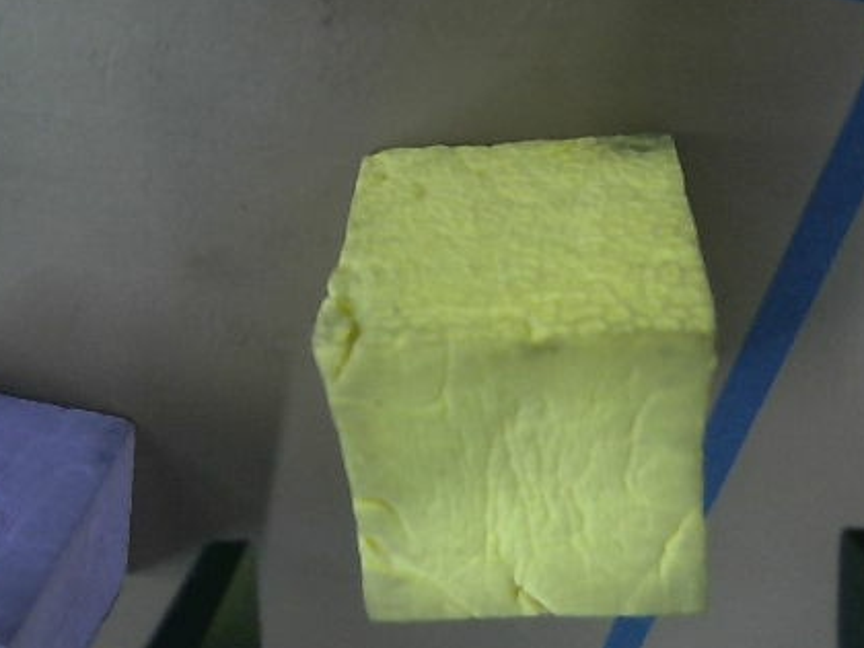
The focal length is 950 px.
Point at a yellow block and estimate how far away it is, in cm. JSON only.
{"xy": [517, 375], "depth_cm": 13.6}
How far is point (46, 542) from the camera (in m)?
0.192
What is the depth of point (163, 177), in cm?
19.2
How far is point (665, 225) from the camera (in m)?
0.154
